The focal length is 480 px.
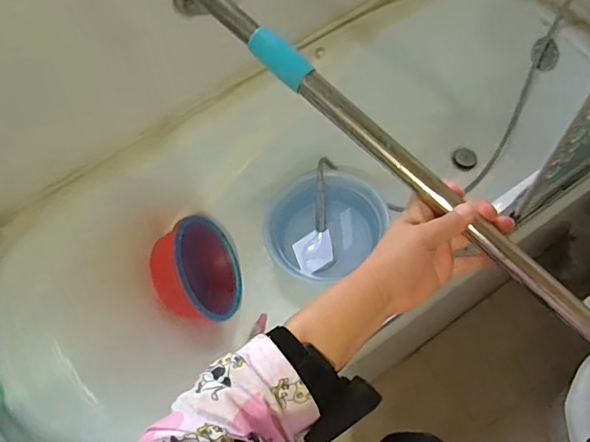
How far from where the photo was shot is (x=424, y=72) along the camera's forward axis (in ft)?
5.436

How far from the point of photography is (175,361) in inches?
49.27

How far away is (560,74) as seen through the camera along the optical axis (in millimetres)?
1388

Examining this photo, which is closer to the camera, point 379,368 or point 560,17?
point 560,17

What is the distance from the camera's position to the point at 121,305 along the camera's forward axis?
1.255m

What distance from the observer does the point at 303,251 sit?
56.97 inches

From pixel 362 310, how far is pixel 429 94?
4.737 feet

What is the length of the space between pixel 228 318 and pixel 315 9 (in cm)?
84.6

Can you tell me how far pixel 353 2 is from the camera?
1286 mm

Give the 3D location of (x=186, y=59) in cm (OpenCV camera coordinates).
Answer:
(-24.5, -36.8, 119.1)

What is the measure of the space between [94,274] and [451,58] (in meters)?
1.254

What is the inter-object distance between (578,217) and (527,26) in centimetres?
57.4

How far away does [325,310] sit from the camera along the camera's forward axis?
1.291 ft

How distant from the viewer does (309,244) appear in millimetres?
1448

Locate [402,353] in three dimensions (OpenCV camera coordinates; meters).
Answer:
(0.349, 0.431, 1.479)

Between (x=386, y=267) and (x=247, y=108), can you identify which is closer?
(x=386, y=267)

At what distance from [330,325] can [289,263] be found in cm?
103.3

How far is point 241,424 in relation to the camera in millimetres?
341

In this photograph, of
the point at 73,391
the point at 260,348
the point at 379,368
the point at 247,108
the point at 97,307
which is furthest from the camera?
the point at 379,368

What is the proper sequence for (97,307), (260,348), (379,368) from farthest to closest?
(379,368) > (97,307) > (260,348)

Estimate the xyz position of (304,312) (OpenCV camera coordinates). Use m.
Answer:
(0.009, 0.077, 0.391)

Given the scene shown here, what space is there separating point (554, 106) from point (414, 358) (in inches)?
35.45

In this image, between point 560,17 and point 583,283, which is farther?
point 583,283
